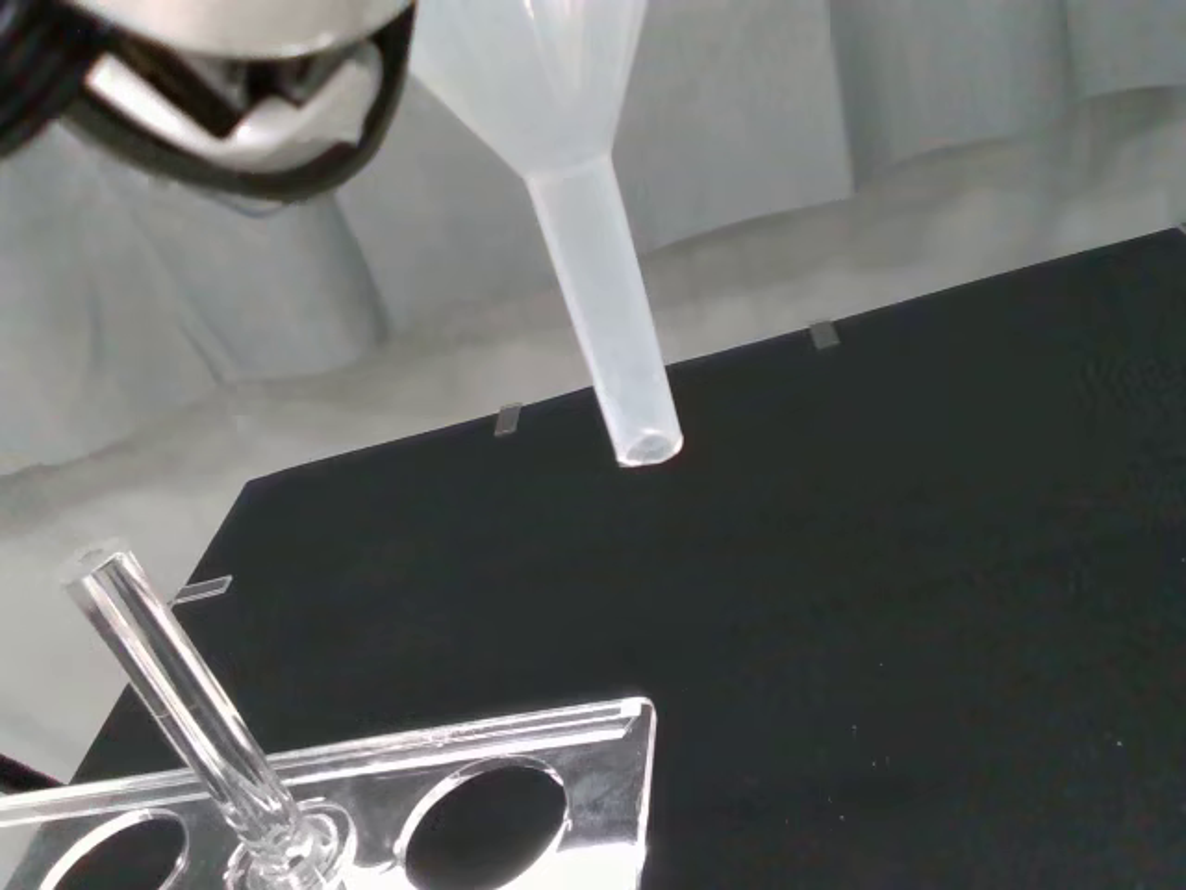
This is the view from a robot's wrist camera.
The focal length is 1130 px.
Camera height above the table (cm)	39
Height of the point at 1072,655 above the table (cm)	0
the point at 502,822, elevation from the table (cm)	18
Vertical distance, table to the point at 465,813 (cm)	18
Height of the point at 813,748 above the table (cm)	0
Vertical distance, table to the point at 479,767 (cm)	18
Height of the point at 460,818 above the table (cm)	18
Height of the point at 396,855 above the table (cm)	18
